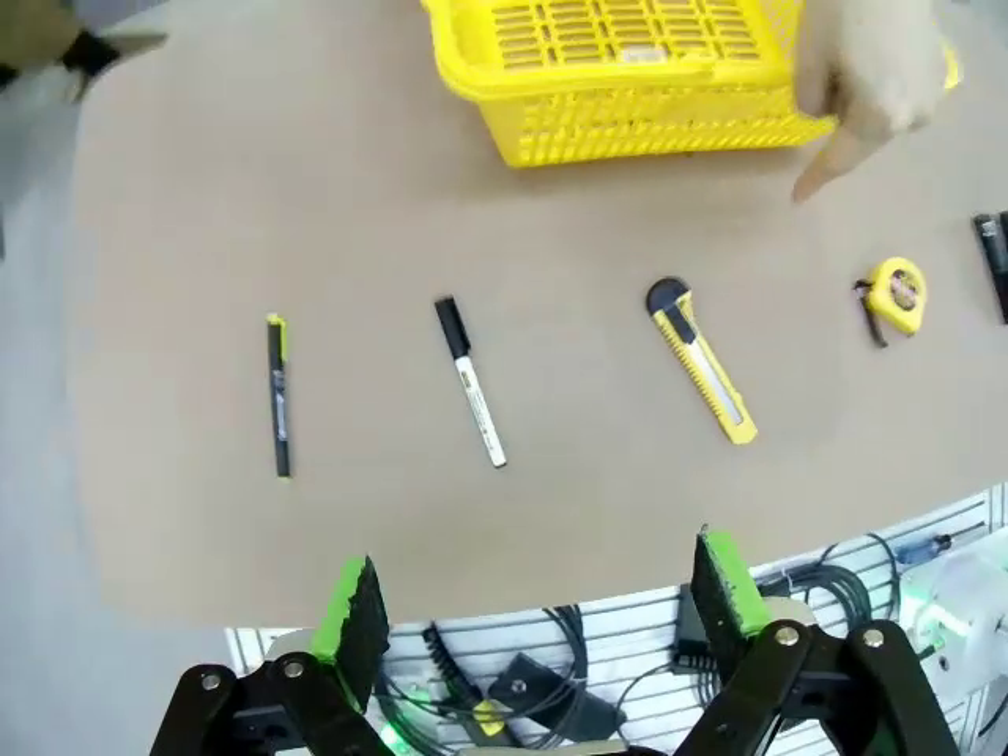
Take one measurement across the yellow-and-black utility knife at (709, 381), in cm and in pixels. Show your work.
Actual size: about 14.4 cm
Edge pixels: (659, 280), (740, 442)
Size in the image = sqrt((740 - 659)^2 + (442 - 280)^2) = 181 px
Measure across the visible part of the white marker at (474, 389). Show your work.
Actual size: about 13.4 cm
Edge pixels: (443, 298), (500, 465)
Size in the image = sqrt((500 - 443)^2 + (465 - 298)^2) = 176 px
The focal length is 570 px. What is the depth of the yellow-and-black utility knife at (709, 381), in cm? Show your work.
Depth = focal length * actual size / size in the image = 570 * 14.4 / 181 = 45.3 cm
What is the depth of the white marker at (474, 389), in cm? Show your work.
Depth = focal length * actual size / size in the image = 570 * 13.4 / 176 = 43.4 cm
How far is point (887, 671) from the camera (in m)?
0.07
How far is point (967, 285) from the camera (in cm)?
43.5
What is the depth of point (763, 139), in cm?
40.6
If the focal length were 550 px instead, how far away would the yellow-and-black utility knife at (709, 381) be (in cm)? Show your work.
Depth = focal length * actual size / size in the image = 550 * 14.4 / 181 = 43.8 cm
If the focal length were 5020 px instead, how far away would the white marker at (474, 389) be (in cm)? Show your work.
Depth = focal length * actual size / size in the image = 5020 * 13.4 / 176 = 382.2 cm
